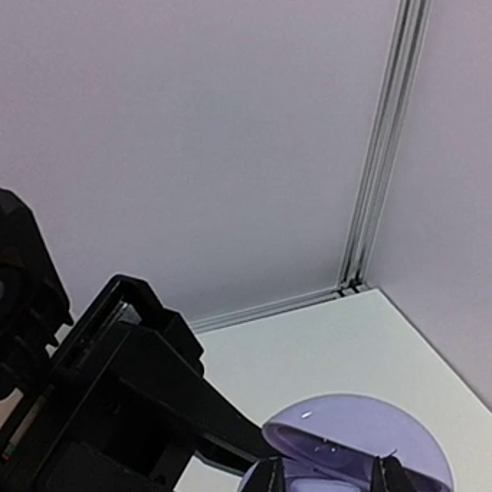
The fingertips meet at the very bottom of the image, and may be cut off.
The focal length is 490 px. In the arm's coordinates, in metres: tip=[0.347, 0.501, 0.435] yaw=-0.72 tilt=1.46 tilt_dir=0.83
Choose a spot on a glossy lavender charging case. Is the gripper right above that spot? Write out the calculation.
Glossy lavender charging case: pixel (327, 438)
Going straight down, the gripper lands at: (324, 486)
Error right in the image ≈ 0.000 m
Error up in the image ≈ 0.008 m
Image right, in the arm's axes = (cos(yaw), sin(yaw)) = (cos(-0.72), sin(-0.72)) = (0.752, -0.659)
Image up, in the arm's axes = (-sin(yaw), cos(yaw)) = (0.659, 0.752)
Move = error right × image right + error up × image up = 0.000 × (0.752, -0.659) + 0.008 × (0.659, 0.752) = (0.005, 0.006) m
Target = tip + move = (0.347, 0.501) + (0.005, 0.006) = (0.352, 0.507) m
Distance to move = √(0.005² + 0.006²) = 0.008 m
Lined up (within 0.02 m)? 0.008 < 0.02, so yes
